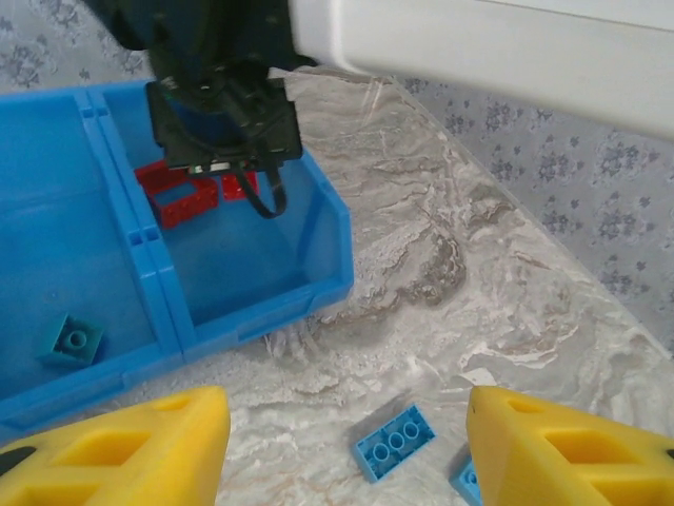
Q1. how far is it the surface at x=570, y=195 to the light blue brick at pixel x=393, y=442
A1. It's about 17.3 inches.

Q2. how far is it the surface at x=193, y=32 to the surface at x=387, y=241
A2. It's about 14.0 inches.

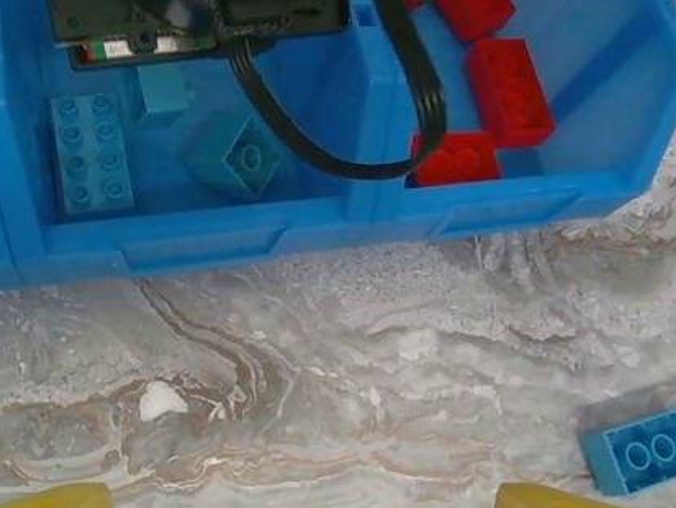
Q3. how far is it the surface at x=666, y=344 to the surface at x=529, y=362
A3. It's about 3.5 inches.

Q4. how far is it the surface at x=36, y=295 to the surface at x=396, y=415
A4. It's about 7.3 inches.

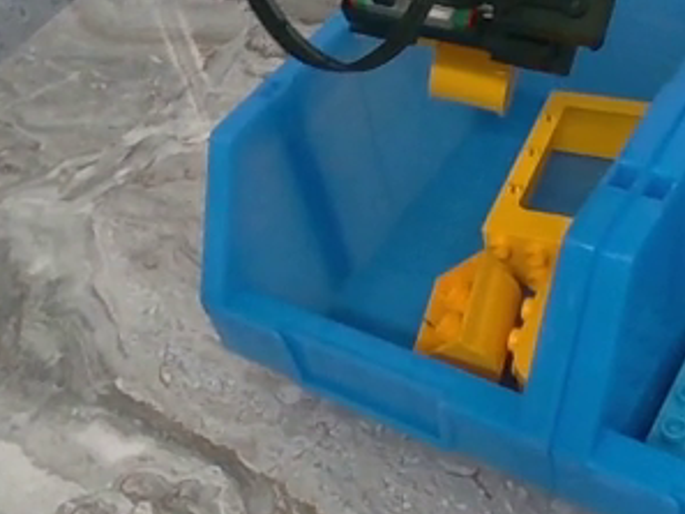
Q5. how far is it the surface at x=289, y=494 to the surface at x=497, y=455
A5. It's about 3.6 inches.

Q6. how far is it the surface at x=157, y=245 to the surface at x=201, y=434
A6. It's about 5.1 inches.

